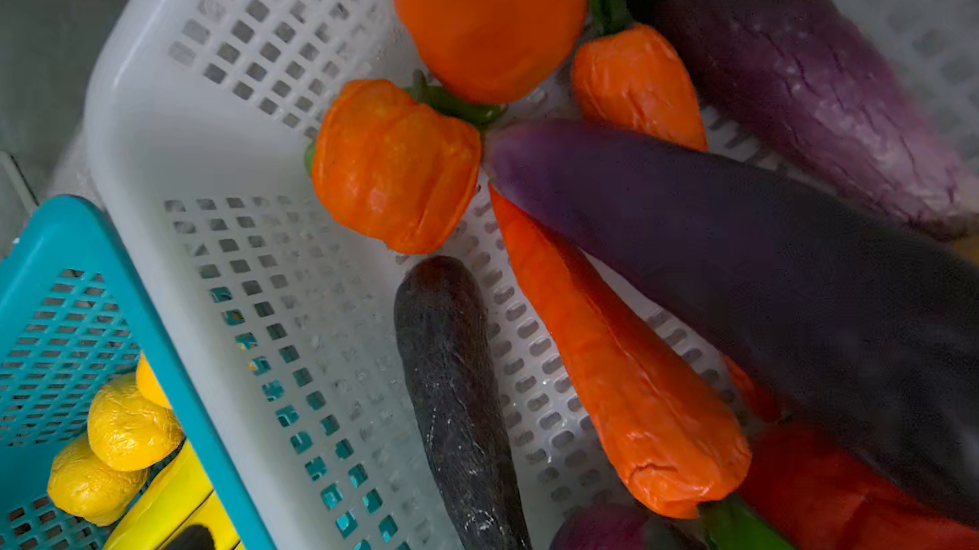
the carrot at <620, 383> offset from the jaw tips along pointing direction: 0.06 meters
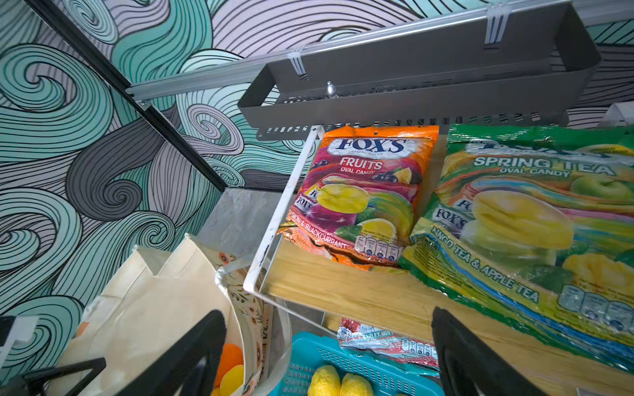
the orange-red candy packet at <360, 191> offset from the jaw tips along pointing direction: 0.12 meters
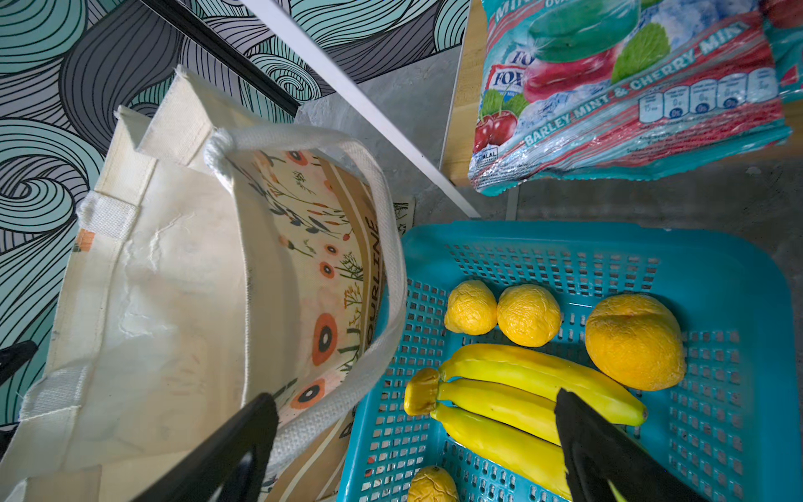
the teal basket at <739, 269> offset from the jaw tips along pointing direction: 0.07 meters
